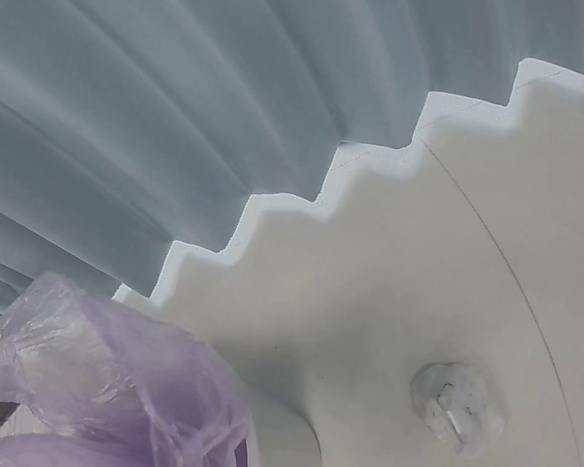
Depth to the point at x=178, y=262, please. In cm, please. Number only.
68.0
Range to the point at x=177, y=231 in cm? Number only.
62.5
Measure how far the point at x=141, y=183 and the point at x=367, y=250 are from each other. In cm, please. Number only.
36.8
Range to the point at x=76, y=82 in cm? Number only.
35.2
The point at x=141, y=183: more than 80 centimetres from the lens or not?
No
What's the depth to the point at x=452, y=212 in cm? Number only.
48.1
